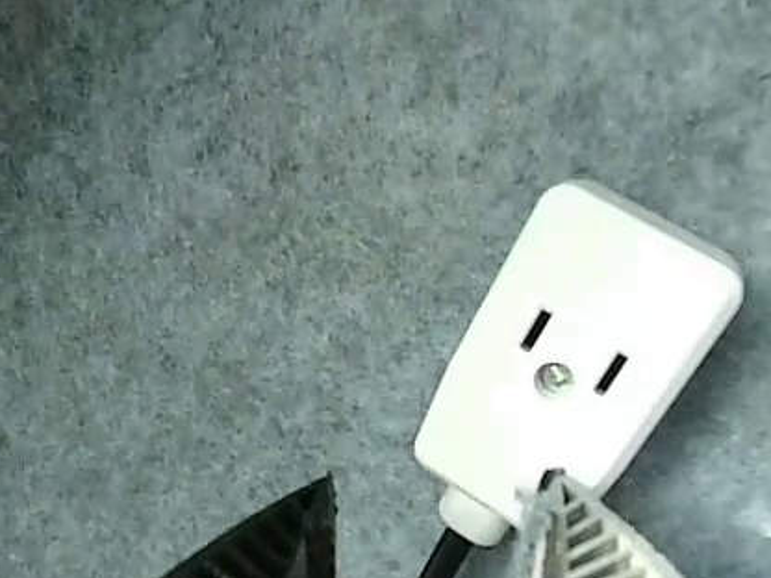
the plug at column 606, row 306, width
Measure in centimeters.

About 2.6 cm.

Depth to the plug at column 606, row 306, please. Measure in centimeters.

About 10.1 cm.

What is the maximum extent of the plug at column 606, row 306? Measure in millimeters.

About 50 mm.

